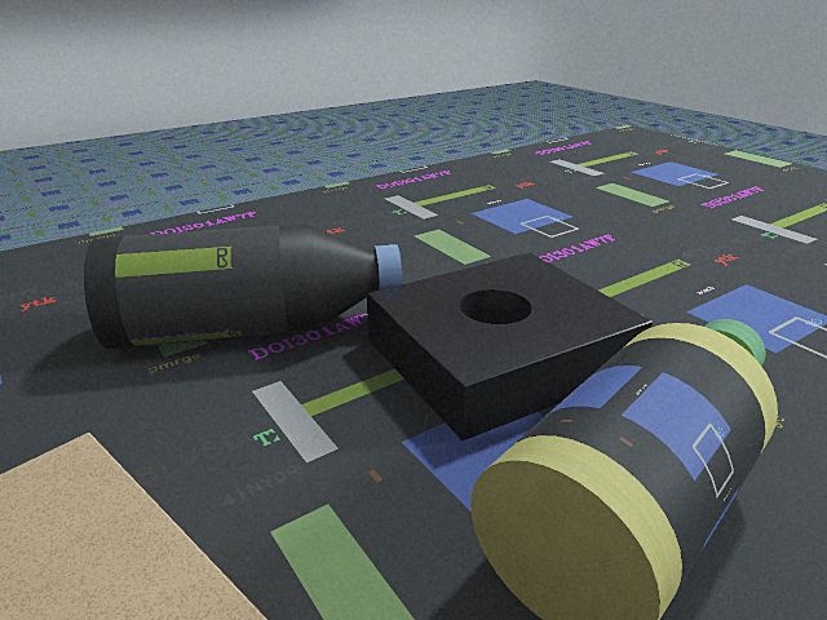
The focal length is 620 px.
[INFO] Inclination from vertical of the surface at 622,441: 81 deg
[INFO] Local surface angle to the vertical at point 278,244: 64 deg
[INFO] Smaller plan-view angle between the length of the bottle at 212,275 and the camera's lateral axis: 10 deg
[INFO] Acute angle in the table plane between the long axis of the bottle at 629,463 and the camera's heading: 42 deg
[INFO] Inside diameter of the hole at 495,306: 4 cm
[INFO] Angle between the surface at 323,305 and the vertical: 9 deg
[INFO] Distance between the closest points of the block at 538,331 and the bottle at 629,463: 2 cm
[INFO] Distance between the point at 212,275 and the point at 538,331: 17 cm
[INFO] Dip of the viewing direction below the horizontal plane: 29 deg
